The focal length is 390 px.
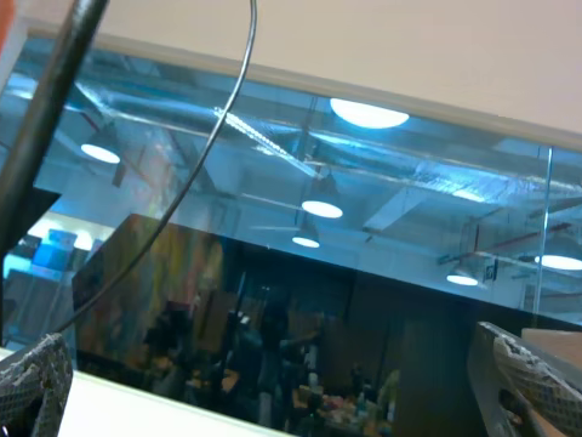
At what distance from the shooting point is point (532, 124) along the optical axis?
3.551 ft

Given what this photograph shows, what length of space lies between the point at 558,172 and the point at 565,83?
0.41 metres

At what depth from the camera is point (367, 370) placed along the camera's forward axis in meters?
1.08

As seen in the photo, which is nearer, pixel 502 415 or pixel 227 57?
pixel 502 415

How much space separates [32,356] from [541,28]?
4.572 feet

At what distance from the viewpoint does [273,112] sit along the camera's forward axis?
149.2cm

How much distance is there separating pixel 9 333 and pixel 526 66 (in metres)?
1.58

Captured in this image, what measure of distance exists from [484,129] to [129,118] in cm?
120.5

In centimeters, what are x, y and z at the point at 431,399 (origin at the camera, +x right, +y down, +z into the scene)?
(36.5, 47.7, 106.0)

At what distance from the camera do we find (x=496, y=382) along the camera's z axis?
87 mm

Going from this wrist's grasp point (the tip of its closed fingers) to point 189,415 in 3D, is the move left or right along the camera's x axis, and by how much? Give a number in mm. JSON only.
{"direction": "left", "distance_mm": 237}

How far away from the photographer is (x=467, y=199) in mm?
1489

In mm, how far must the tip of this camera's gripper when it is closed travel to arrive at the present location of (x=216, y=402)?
1038

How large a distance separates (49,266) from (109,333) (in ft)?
0.87

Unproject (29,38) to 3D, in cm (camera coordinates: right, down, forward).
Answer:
(-84.9, -58.6, 120.4)

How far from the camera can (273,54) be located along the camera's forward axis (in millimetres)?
1135

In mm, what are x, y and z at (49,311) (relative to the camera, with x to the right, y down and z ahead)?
(-667, 256, 1032)

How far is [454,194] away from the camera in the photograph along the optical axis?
1491 millimetres

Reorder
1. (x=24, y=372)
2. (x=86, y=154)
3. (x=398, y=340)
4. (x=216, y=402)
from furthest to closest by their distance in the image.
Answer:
(x=86, y=154) > (x=398, y=340) > (x=216, y=402) > (x=24, y=372)

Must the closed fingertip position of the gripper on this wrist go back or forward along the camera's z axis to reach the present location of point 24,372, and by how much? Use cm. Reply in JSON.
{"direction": "back", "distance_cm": 2.2}

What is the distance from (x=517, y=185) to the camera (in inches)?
58.95

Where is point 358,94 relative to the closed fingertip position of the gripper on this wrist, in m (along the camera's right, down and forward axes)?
(0.194, -0.384, 1.026)

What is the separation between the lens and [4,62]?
114.0 centimetres

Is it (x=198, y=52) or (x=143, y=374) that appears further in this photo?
(x=198, y=52)

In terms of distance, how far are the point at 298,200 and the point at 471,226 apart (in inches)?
24.83

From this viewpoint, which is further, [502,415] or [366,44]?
[366,44]

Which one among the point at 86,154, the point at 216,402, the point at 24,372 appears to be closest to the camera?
the point at 24,372
